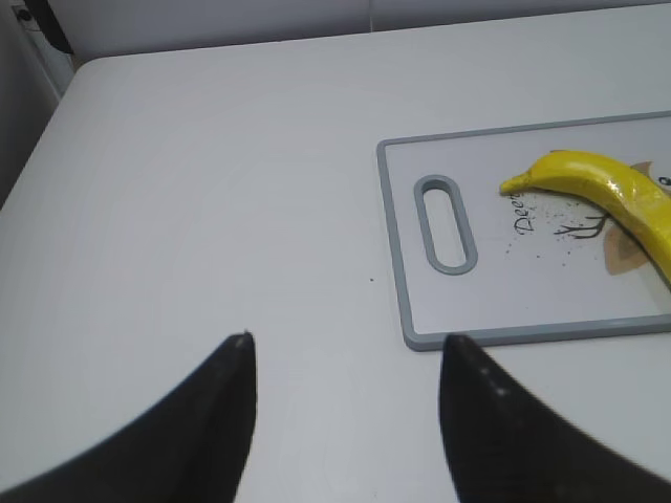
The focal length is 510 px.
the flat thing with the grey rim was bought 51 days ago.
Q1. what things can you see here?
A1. a banana, a cutting board and a white table

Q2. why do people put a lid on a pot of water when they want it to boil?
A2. the lid keeps the heat in, so the water boils faster.

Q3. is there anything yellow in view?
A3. yes, there is

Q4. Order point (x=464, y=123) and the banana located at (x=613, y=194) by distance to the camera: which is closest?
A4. banana located at (x=613, y=194)

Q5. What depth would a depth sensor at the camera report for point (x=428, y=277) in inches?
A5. 15.9

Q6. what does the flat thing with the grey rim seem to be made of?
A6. it looks like it's made of plastic.

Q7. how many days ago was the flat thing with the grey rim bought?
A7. it was bought 51 days ago.

